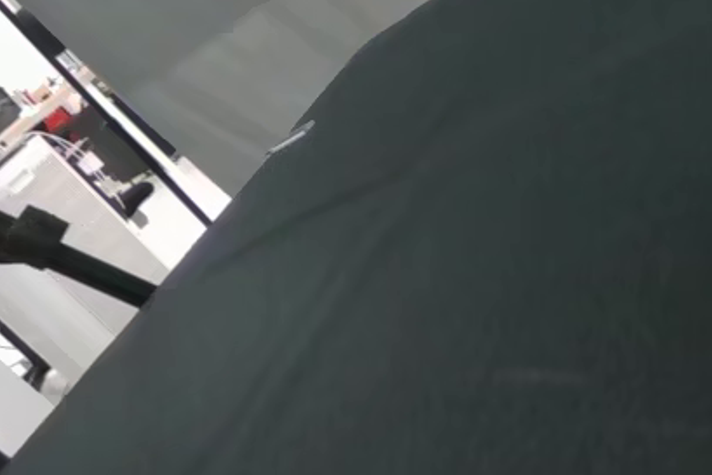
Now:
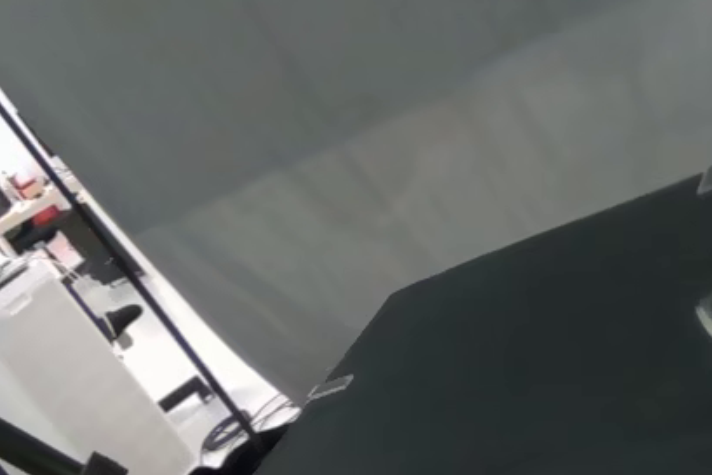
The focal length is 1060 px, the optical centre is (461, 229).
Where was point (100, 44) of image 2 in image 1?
out of view
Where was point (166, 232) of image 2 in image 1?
[157, 88]
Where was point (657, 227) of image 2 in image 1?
out of view
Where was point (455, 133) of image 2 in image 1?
out of view
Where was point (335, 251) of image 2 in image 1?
hidden
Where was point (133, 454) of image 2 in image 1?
hidden
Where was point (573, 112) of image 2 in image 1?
out of view
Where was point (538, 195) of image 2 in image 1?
out of view
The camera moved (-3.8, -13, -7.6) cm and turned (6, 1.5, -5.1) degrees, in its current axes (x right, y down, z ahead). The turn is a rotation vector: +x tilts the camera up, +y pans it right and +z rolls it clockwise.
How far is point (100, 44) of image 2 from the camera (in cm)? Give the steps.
In image 1: out of view, so can't triangulate
Depth by eye: about 215.2 cm
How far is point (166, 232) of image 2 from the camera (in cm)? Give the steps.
In image 1: (157, 88)
Lens distortion: small
With the camera's turn undone = (157, 88) rotated by (-6, -1.5, 5.1) degrees = (139, 171)
Parallax in y = 171 - 232 = -61 px
Pixels from centre = 171 - 229 = -58 px
Depth = (focal length * move down - pixels from centre * move ahead) / parallax = (1060 * (-13) - (-58) * (-7.6)) / (-61) = (-13780 - 440.8) / (-61) = -14220.8 / (-61) = 233.1 cm
